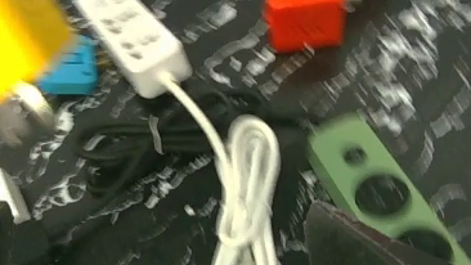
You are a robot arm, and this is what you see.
[request] Suppose you skip the yellow plug except when it is nearer the camera than the green power strip. Do you skip the yellow plug?
[reply] No.
[request] With y measured downward from the top of the image, whose center has the lower y number, the green power strip or the yellow plug?
[reply] The yellow plug.
[request] Suppose the robot wants the green power strip dead centre in its view. Should it rotate the camera right or left?
[reply] Right.
[request] Were the green power strip swapped with the yellow plug, would the green power strip move toward the right side of the frame?
[reply] No.
[request] Assuming x increases rightward, does the yellow plug have a larger x-coordinate than the image's centre pixel?
[reply] No.
[request] Assuming identical actual sizes, which would cover fewer pixels: the green power strip or the yellow plug?
[reply] The green power strip.
